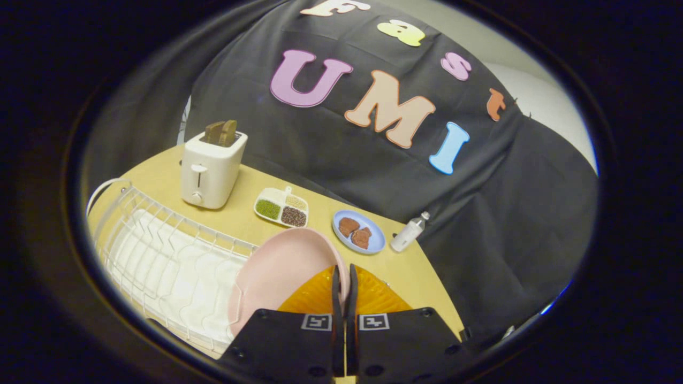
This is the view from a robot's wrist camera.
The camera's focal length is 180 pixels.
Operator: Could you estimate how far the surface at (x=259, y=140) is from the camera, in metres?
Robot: 0.713 m
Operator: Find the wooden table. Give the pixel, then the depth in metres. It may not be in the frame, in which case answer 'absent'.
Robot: (x=320, y=213), 0.609 m
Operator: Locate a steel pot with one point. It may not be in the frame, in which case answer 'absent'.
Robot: absent
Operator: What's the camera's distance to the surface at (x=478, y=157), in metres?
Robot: 0.794 m
